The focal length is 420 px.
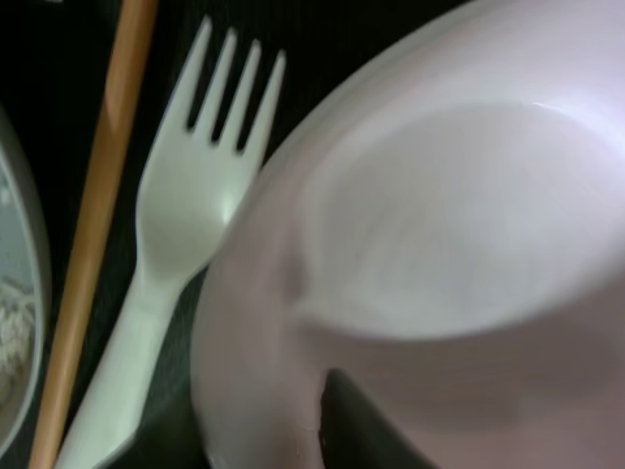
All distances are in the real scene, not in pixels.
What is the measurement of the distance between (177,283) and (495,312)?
8.2 centimetres

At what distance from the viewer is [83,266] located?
10.2 cm

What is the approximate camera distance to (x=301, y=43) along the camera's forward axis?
94 millimetres

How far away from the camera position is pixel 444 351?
115 mm

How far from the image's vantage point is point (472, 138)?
9.7 cm

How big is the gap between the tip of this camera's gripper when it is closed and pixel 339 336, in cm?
2.2

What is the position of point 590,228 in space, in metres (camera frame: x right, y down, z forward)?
(0.067, -0.001, 0.109)

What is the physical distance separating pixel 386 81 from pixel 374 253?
0.039 m

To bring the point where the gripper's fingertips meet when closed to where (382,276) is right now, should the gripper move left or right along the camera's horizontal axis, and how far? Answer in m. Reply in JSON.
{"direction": "right", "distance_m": 0.027}

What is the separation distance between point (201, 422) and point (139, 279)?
0.154 ft

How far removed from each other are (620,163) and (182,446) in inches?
4.28

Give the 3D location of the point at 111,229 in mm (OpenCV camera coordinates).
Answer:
(-51, -1, 103)

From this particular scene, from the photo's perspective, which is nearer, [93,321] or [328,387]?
[328,387]

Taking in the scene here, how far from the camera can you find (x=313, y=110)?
98 mm

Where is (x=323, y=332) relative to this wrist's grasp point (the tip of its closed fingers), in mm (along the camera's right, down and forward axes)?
(13, -11, 9)

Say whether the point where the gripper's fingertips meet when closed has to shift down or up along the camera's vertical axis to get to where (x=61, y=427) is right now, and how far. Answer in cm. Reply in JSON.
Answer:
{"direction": "down", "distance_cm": 2.4}

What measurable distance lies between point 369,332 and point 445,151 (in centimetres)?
4.7

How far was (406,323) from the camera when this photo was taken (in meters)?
0.111

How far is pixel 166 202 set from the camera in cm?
10.0

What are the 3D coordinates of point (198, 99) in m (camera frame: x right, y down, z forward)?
(-0.026, -0.031, 0.095)

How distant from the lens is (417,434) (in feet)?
0.380

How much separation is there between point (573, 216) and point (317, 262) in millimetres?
62

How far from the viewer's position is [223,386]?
3.21 inches

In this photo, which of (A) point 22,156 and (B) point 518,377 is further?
(B) point 518,377

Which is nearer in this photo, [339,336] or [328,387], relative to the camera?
[328,387]
